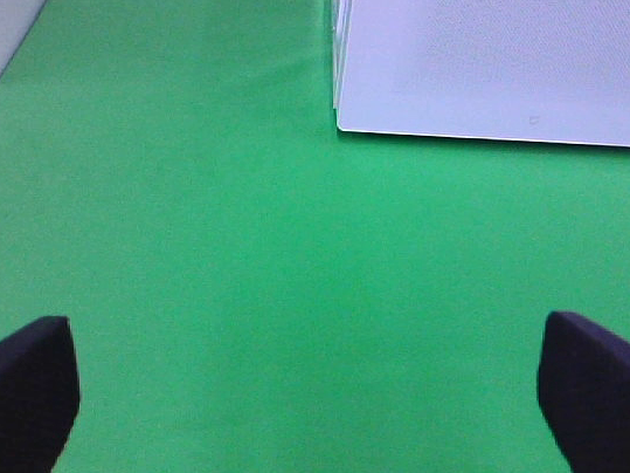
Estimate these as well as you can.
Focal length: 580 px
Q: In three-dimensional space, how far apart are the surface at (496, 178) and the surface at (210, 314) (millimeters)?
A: Best guess: 275mm.
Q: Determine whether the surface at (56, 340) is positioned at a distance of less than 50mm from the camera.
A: no
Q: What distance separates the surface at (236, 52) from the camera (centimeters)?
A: Around 61.8cm.
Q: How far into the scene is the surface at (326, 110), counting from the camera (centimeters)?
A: 56.2cm from the camera.
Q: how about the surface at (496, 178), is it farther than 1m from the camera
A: no
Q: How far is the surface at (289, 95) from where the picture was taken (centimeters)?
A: About 57.6cm from the camera.
